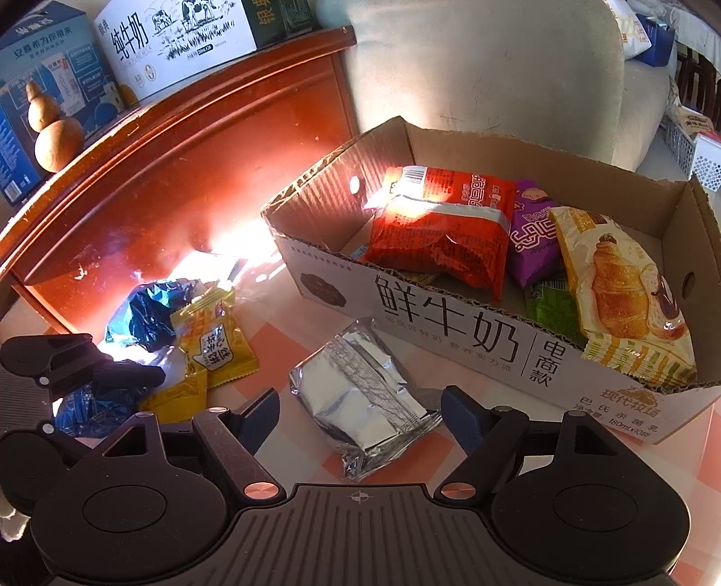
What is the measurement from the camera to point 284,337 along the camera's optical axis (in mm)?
249

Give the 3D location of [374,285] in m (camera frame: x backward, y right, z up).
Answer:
(-0.188, 0.008, 0.016)

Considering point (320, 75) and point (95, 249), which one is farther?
point (320, 75)

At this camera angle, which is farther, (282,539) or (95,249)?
(95,249)

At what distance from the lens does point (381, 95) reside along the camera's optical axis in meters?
0.34

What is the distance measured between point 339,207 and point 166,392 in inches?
7.81

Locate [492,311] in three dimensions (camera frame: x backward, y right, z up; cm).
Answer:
(-14.4, 5.9, 0.1)

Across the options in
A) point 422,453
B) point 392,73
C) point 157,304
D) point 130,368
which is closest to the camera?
point 422,453

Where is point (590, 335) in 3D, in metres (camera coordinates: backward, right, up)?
(-0.112, 0.092, -0.009)

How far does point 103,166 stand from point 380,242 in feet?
0.83

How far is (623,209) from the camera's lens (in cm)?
21.9

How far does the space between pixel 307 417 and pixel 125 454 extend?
0.478 feet

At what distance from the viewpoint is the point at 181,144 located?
0.27 meters

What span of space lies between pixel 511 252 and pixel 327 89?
30.0 centimetres

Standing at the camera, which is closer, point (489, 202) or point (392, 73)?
point (489, 202)

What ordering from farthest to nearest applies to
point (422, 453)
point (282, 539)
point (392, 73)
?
point (392, 73)
point (422, 453)
point (282, 539)

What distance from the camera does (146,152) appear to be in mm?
242

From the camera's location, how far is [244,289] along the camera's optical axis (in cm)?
29.4

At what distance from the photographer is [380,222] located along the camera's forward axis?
0.23 metres

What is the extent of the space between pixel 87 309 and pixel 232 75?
28.4 centimetres

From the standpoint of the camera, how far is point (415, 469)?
0.17 meters

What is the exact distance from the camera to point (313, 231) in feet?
0.82
